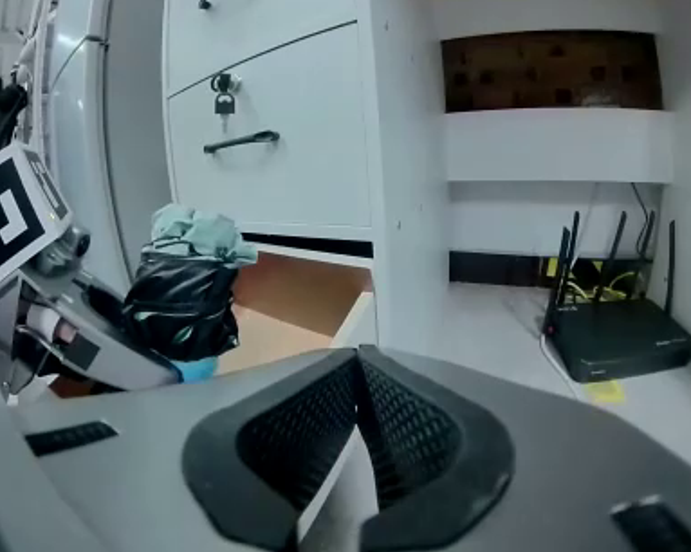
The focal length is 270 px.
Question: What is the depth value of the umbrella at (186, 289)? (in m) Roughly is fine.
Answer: 0.17

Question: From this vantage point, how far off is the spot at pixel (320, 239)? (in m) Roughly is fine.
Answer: 0.26

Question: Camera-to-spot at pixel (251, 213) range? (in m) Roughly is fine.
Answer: 0.28

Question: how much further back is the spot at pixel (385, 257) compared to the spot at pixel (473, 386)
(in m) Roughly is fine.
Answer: 0.15

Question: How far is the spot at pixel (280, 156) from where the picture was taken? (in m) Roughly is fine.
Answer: 0.24

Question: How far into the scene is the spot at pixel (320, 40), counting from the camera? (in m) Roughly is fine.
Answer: 0.17

